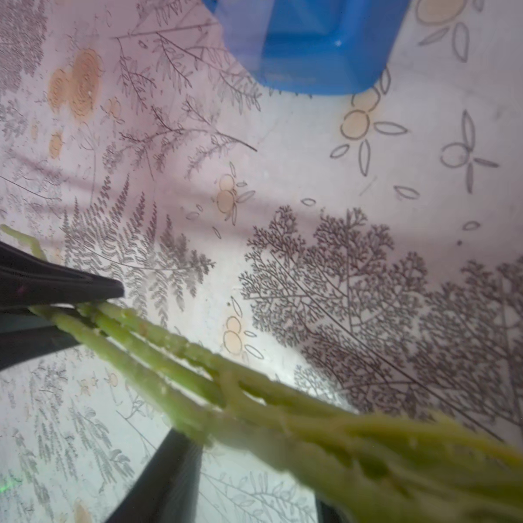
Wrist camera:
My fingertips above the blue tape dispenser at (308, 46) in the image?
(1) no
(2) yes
(1) no

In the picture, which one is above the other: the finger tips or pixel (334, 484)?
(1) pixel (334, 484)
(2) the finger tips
(2) the finger tips

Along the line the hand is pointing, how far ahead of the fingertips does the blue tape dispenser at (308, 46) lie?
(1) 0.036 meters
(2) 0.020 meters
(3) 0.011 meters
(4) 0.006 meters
(1) 0.036 meters

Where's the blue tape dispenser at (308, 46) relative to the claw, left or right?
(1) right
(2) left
(1) right

